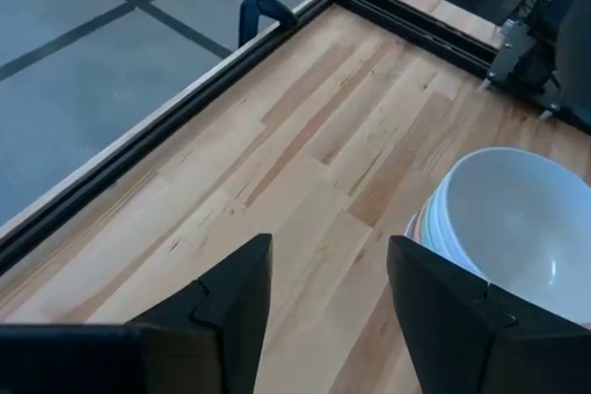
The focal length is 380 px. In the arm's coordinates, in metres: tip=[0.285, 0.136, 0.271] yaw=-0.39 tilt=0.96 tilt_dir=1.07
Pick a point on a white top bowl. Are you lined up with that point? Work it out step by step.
White top bowl: pixel (540, 238)
Where the gripper would land if lowered vertically: (270, 385)
Gap right in the picture ≈ 0.222 m
Gap up in the picture ≈ 0.102 m
Picture right, in the arm's axes = (cos(yaw), sin(yaw)) = (cos(-0.39), sin(-0.39)) = (0.925, -0.380)
Picture up, in the arm's axes = (-sin(yaw), cos(yaw)) = (0.380, 0.925)
Move = gap right * picture right + gap up * picture up = 0.222 * (0.925, -0.380) + 0.102 * (0.380, 0.925) = (0.244, 0.010) m
New position = tip + move = (0.285, 0.136) + (0.244, 0.010) = (0.529, 0.146) m
Distance to move = sqrt(0.244^2 + 0.010^2) = 0.244 m
Lined up (within 0.02 m)? 0.244 >= 0.02, so no
